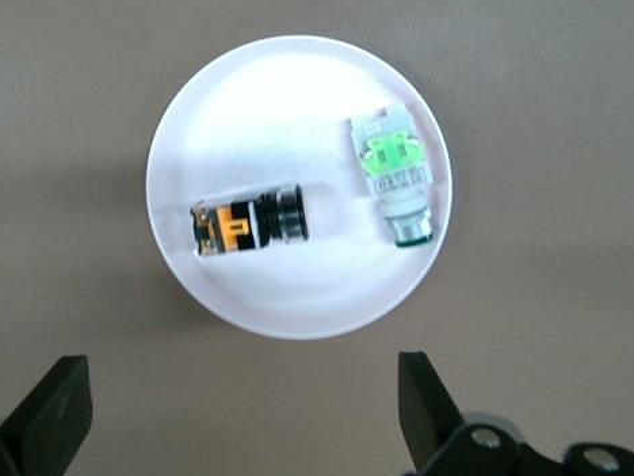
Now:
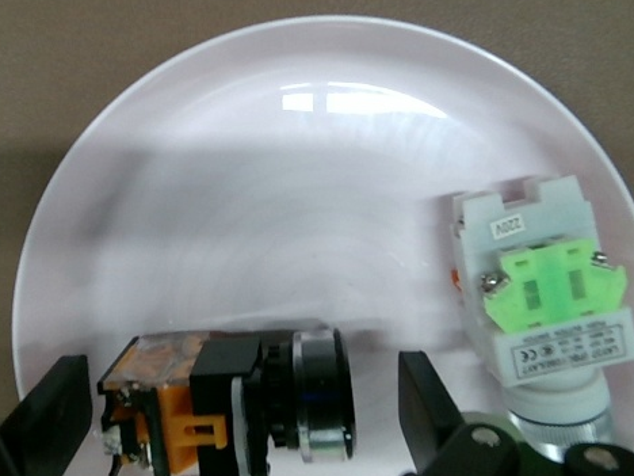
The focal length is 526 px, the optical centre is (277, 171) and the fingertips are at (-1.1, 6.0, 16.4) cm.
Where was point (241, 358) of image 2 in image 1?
[253, 196]
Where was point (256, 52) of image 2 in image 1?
[249, 56]
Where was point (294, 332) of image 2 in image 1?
[278, 189]
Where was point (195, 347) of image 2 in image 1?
[232, 197]
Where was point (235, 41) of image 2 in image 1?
[239, 52]
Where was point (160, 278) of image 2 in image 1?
[213, 171]
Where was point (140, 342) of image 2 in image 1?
[206, 199]
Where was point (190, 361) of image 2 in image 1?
[230, 200]
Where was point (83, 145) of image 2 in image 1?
[170, 110]
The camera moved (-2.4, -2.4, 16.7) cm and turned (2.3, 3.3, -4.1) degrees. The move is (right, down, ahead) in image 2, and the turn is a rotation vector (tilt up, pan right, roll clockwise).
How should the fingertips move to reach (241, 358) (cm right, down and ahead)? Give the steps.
Same point in image 1: (253, 196)
Lens distortion: small
Without the rotation = (253, 196) rotated by (-2.3, -3.3, 4.1) degrees = (220, 214)
Shift in y = 214 − 358 = -144 px
Pixels from centre = 214 − 171 = 43 px
Depth = (focal length × move down − pixels from centre × move ahead) ÷ shift = (526 × (-2.4) − 43 × 16.7) ÷ (-144) = (-1262.4 − 718.1) ÷ (-144) = -1980.5 ÷ (-144) = 13.8 cm
Right of the camera = (x − centre x) × depth ÷ focal length = (241 − 277) × 13.8 ÷ 526 = -0.9 cm
Down from the camera = (y − centre y) × depth ÷ focal length = (358 − 171) × 13.8 ÷ 526 = 4.9 cm
From the fingertips = (right, down, depth) − fingertips = (-0.9, 4.9, 13.8) − (-1.1, 6.0, 16.4) = (0.2, -1.1, -2.6) cm
Would the fingertips close on that exact spot? maybe
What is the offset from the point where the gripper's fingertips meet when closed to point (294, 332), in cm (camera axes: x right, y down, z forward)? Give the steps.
Same point in image 1: (278, 189)
Lens distortion: small
Without the rotation = (278, 189) rotated by (-2.3, -3.3, 4.1) degrees = (246, 209)
Shift in y = 209 − 332 = -123 px
Pixels from centre = 209 − 171 = 38 px
Depth = (focal length × move down − pixels from centre × move ahead) ÷ shift = (526 × (-2.4) − 38 × 16.7) ÷ (-123) = (-1262.4 − 634.6) ÷ (-123) = -1897 ÷ (-123) = 15.4 cm
Right of the camera = (x − centre x) × depth ÷ focal length = (294 − 277) × 15.4 ÷ 526 = 0.5 cm
Down from the camera = (y − centre y) × depth ÷ focal length = (332 − 171) × 15.4 ÷ 526 = 4.7 cm
From the fingertips = (right, down, depth) − fingertips = (0.5, 4.7, 15.4) − (-1.1, 6.0, 16.4) = (1.6, -1.3, -1.0) cm
Would the fingertips close on that exact spot? maybe
